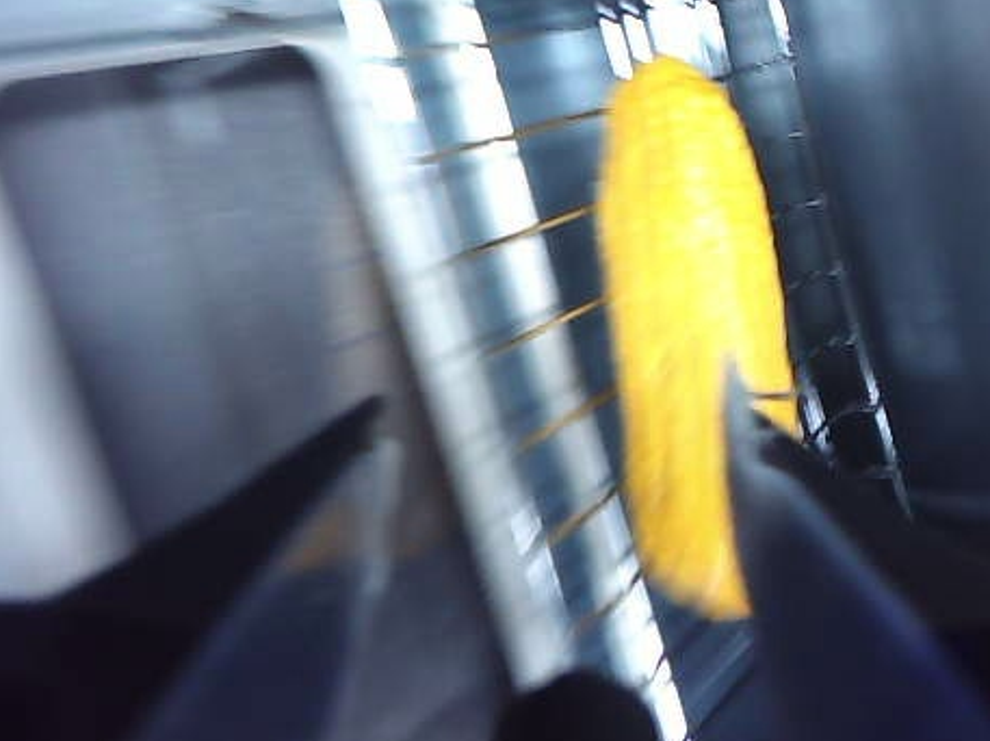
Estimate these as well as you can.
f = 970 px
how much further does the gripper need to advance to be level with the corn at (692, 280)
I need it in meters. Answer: approximately 0.096 m
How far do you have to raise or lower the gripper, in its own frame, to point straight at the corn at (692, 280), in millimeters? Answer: down by 22 mm
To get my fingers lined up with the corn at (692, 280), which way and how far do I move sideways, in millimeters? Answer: right by 31 mm
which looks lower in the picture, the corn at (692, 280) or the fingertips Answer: the fingertips
